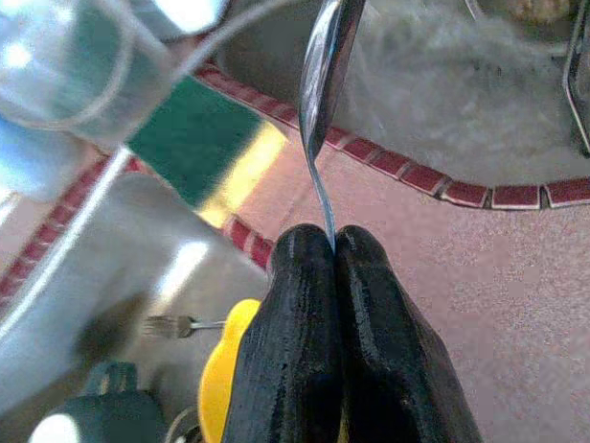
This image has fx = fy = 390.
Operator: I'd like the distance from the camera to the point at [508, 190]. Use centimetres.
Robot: approx. 16.6 centimetres
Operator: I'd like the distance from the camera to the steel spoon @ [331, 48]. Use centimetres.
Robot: approx. 9.8 centimetres
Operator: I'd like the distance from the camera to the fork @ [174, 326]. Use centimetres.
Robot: approx. 40.8 centimetres
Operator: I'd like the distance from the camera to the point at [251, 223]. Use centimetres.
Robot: approx. 22.4 centimetres
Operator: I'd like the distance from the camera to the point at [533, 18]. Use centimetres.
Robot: approx. 36.3 centimetres
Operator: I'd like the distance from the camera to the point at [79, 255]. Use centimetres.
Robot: approx. 33.0 centimetres
